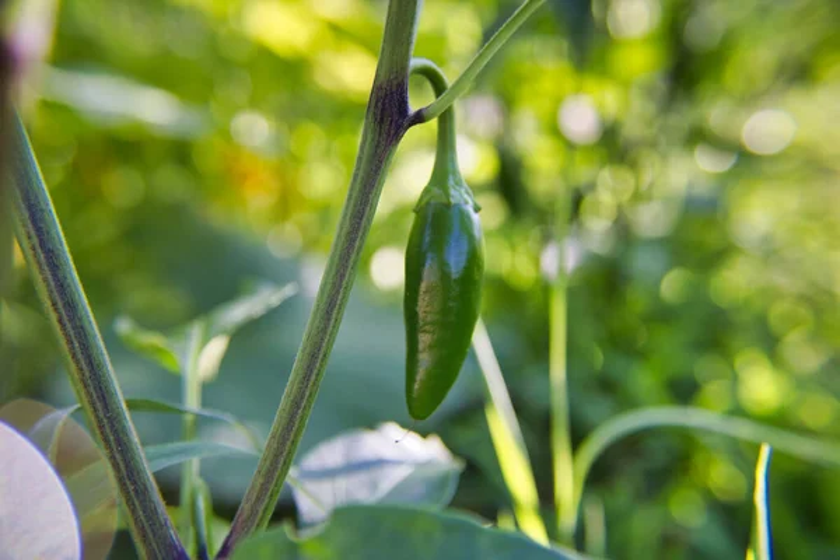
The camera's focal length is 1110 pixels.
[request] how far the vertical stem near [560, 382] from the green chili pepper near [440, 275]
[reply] Around 20.5 cm.
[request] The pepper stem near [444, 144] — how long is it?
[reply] around 3.4 cm
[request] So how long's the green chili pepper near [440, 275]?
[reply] Looks like 8.2 cm.
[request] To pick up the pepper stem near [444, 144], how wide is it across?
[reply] Looks like 0.5 cm.
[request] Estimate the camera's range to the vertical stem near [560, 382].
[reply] Maybe 45.4 cm.
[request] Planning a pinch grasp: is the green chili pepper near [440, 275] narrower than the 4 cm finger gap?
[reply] Yes.
